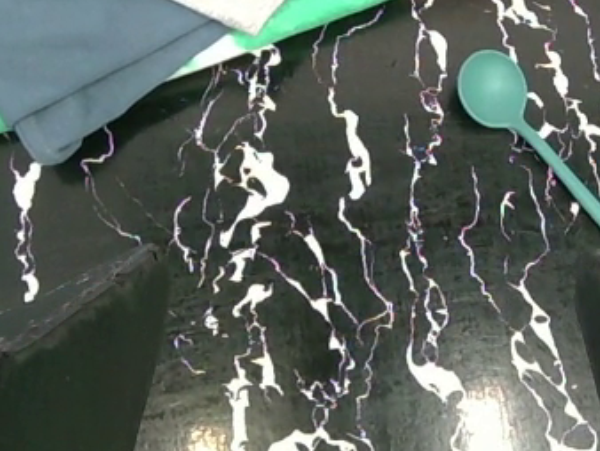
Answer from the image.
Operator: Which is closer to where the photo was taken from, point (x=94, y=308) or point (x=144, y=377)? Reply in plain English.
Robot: Out of point (x=94, y=308) and point (x=144, y=377), closest to the camera is point (x=94, y=308).
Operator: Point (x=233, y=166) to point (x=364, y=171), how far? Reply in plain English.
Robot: The distance of point (x=233, y=166) from point (x=364, y=171) is about 7.2 centimeters.
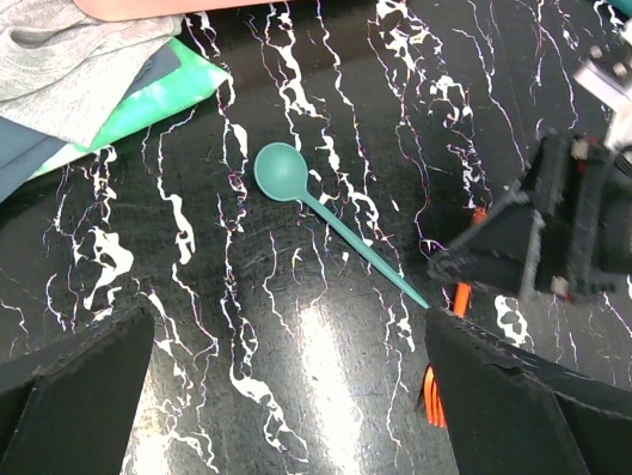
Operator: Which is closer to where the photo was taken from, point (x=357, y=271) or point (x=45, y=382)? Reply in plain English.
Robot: Out of point (x=357, y=271) and point (x=45, y=382), closest to the camera is point (x=45, y=382).
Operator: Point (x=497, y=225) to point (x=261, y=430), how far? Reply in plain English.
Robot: The distance of point (x=497, y=225) from point (x=261, y=430) is about 21.7 centimeters.
